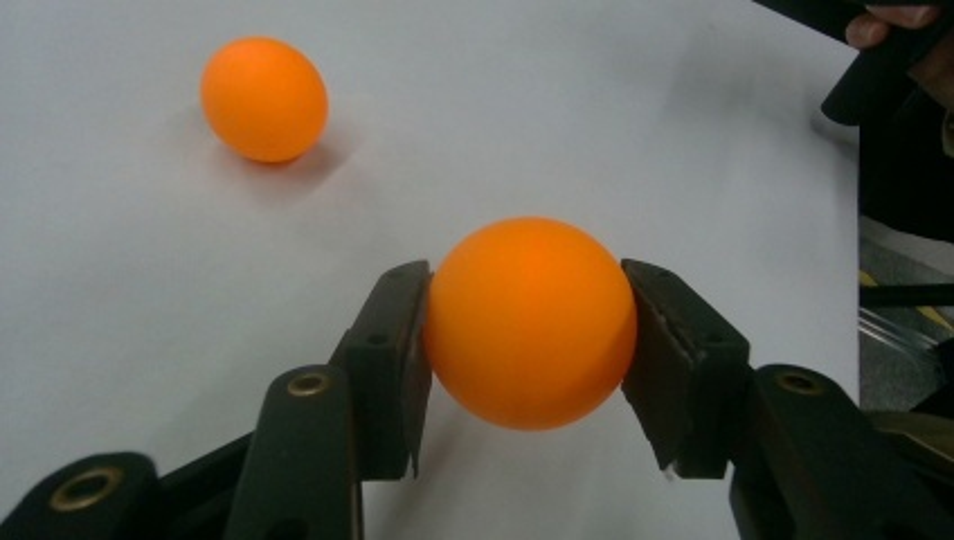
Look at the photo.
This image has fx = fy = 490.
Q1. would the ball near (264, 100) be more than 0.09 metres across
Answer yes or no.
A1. No

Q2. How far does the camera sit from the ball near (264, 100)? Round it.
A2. Approximately 0.15 metres

